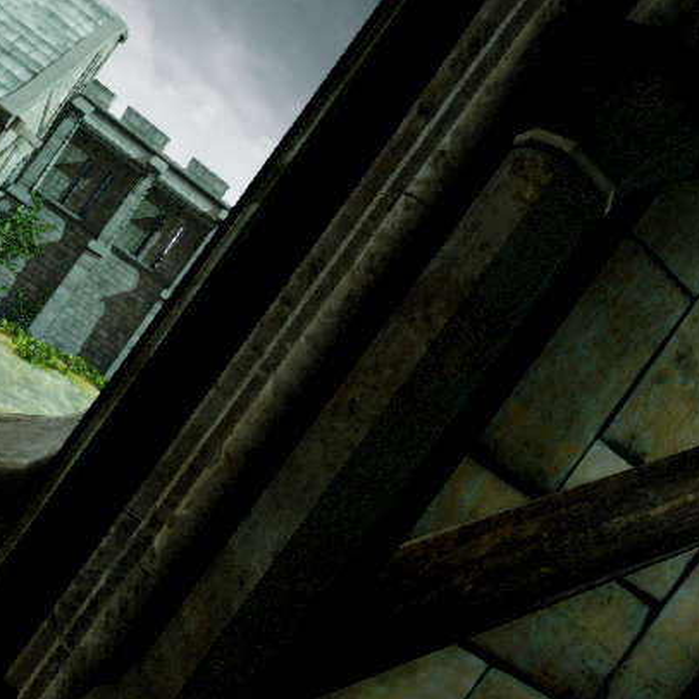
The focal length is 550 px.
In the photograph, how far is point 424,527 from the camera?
1334mm

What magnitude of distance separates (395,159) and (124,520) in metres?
0.89

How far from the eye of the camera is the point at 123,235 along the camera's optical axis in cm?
2476

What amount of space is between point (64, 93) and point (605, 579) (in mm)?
26298

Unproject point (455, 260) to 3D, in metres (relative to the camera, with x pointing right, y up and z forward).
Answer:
(0.18, 0.15, 0.98)

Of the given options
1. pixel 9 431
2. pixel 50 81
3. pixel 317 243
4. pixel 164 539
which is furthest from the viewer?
pixel 50 81

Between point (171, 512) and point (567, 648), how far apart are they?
125 centimetres

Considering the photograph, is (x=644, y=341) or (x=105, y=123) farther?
(x=105, y=123)

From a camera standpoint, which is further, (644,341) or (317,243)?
(644,341)

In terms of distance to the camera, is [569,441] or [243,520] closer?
[243,520]

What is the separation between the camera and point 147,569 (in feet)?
3.09

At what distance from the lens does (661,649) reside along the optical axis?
67.5 inches

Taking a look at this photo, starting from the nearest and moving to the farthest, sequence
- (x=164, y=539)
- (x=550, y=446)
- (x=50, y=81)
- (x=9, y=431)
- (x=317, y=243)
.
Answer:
(x=164, y=539) → (x=317, y=243) → (x=550, y=446) → (x=9, y=431) → (x=50, y=81)

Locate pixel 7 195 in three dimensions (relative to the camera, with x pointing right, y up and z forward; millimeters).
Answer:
(-14354, 6419, 22544)

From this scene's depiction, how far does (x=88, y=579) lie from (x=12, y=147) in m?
24.5

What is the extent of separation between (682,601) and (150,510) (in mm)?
1607

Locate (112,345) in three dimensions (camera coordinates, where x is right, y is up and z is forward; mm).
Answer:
(-11035, 169, 24976)

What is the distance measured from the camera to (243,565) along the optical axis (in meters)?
0.94

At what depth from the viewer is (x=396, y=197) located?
107 centimetres

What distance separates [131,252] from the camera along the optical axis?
2498cm

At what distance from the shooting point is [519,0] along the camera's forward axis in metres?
1.11

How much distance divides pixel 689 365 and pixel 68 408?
2131 cm

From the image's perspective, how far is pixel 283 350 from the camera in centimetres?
105
